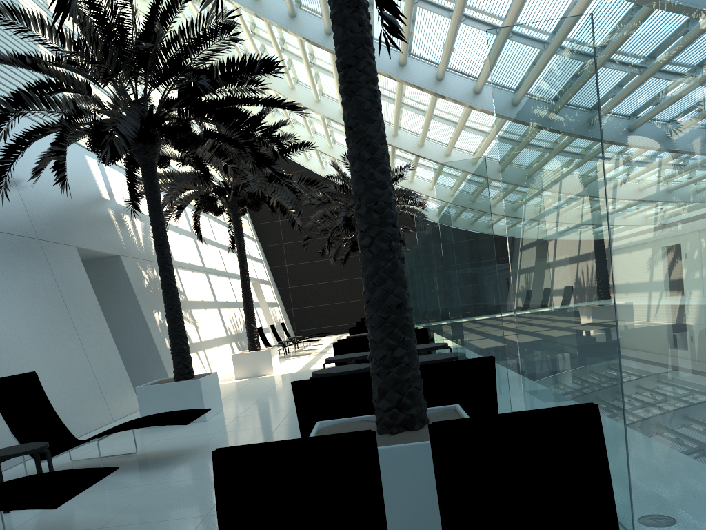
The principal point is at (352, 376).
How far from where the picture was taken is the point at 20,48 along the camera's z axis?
1197 cm

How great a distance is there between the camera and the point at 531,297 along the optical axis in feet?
10.1

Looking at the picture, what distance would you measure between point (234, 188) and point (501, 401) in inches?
434

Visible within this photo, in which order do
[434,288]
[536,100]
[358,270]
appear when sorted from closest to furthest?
[536,100]
[434,288]
[358,270]

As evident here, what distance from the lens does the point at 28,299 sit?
29.9 feet

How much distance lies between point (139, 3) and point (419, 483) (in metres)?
22.9

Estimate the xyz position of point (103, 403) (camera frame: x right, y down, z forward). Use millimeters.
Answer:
(-4250, 448, 10221)

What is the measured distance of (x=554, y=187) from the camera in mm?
3002

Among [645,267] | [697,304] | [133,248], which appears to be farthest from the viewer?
[133,248]

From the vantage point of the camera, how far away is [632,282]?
282cm

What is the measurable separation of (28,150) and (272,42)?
877 centimetres

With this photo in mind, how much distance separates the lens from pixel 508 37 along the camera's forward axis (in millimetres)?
2926

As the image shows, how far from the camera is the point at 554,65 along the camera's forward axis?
9.62 ft

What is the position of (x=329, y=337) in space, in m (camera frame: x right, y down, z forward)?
(-1.28, -2.15, 32.40)

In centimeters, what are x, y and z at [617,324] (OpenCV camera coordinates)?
(135, -27, 306)

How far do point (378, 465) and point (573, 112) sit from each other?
1.98m

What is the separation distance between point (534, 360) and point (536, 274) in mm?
440

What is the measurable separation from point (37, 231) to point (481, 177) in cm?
786

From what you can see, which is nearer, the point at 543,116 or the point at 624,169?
the point at 624,169

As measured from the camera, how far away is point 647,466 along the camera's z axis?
292 cm

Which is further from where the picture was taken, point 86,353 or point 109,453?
point 86,353

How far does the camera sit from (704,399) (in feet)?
7.60

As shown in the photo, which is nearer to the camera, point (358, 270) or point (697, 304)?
point (697, 304)
